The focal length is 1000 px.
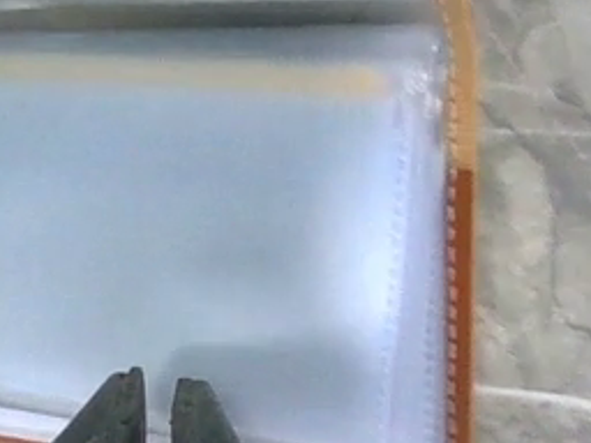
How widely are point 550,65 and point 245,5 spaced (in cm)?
4.4

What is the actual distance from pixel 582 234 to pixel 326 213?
0.125ft

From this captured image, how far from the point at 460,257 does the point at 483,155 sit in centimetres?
1.5

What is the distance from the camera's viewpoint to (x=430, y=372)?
0.479 feet

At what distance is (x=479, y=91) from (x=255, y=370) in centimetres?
5.2

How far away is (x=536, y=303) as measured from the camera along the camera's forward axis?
15.4cm

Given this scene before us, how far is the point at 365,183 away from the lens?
0.138 meters

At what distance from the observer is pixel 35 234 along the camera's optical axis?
6.13 inches

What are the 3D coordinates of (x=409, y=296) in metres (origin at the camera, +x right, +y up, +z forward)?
(0.016, -0.011, 0.141)

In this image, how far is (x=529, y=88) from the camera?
0.481 feet

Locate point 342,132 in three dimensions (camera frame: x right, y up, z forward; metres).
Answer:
(0.006, 0.012, 0.138)

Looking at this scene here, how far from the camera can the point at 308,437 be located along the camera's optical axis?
147 mm

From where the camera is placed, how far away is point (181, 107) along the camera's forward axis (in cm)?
14.4

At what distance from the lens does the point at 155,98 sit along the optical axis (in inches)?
5.73

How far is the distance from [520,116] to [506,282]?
2.5 cm

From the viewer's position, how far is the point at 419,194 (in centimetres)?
13.9

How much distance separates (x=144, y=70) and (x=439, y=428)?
0.068 meters

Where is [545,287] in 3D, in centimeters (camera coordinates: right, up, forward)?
(3.7, -1.0, 15.3)
